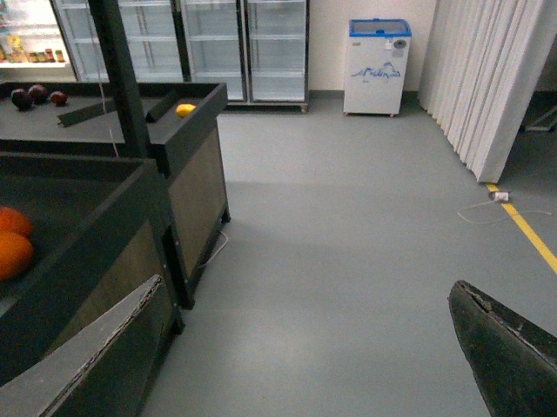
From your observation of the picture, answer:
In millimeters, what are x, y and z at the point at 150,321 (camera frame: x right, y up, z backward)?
(-33, -28, -89)

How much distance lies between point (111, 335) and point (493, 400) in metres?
0.090

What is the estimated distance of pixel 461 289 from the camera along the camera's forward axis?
9.5cm

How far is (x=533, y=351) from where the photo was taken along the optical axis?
7.1 cm

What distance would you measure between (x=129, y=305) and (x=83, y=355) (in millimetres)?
17

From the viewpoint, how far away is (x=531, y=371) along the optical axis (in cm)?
7.1

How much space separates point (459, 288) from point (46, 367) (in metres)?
0.100

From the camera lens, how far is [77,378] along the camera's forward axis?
6.3 cm

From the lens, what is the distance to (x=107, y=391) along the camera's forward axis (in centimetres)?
7.2

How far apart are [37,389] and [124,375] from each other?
0.020 meters

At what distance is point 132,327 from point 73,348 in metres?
0.013

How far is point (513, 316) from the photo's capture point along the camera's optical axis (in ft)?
0.266

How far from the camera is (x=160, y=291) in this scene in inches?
3.75

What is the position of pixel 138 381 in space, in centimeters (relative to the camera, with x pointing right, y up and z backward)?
(-3.5, -4.2, -8.5)

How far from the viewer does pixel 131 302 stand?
84mm

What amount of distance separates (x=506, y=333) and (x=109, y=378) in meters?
0.088

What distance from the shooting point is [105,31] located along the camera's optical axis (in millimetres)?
764

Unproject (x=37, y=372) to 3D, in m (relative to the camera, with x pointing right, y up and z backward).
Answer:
(-0.045, -0.030, -0.064)
